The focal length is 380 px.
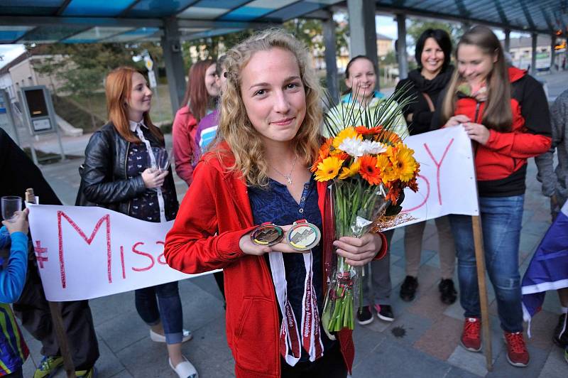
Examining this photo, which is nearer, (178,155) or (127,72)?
(127,72)

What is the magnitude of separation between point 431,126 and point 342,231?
1741mm

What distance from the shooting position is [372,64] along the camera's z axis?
9.86 ft

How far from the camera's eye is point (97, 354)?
2.63 meters

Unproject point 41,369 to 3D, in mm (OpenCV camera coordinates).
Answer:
(-1760, 1311, 2730)

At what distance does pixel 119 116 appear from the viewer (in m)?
2.53

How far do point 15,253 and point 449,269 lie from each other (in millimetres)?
3155

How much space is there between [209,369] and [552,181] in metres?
2.78

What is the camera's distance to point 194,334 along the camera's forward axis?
3162 mm

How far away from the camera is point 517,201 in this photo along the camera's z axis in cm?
239

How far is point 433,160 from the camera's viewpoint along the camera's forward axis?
2639 mm

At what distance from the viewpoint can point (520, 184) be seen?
7.85ft

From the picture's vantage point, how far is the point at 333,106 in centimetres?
154

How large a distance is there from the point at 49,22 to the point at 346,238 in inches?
330

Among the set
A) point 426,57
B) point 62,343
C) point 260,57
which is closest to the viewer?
point 260,57

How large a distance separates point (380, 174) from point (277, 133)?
39cm

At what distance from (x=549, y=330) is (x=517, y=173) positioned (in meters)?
1.30

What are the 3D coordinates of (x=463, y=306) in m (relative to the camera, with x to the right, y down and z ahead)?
(1.32, 0.86, 2.76)

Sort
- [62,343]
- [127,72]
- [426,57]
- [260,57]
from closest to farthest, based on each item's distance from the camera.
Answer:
[260,57], [62,343], [127,72], [426,57]

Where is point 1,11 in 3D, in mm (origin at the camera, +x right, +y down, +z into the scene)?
(-5109, -3211, 6793)

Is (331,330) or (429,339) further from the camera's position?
(429,339)

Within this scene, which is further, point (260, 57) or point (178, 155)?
point (178, 155)

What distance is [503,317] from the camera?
2564 mm
